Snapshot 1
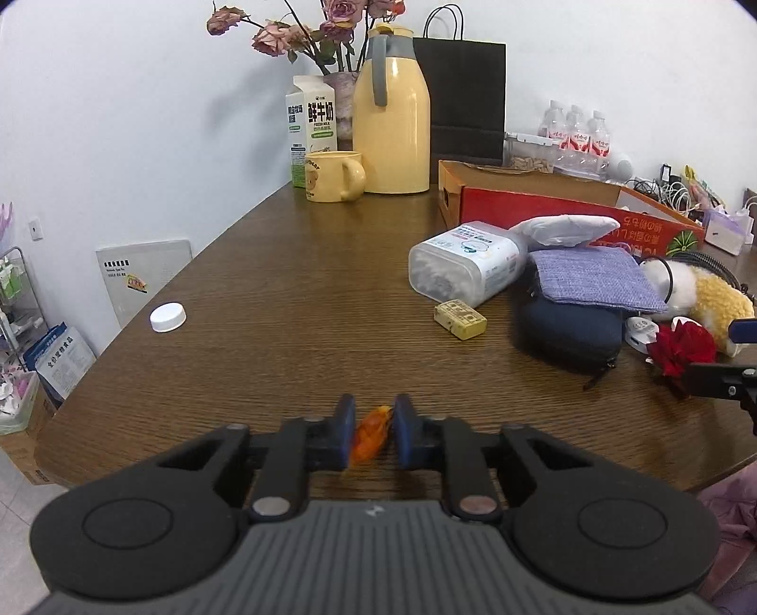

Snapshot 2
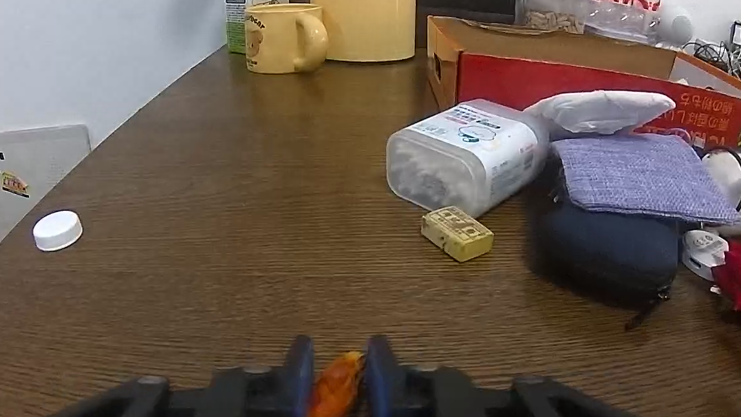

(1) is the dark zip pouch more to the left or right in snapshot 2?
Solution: Right
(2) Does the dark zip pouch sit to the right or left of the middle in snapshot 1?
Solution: Right
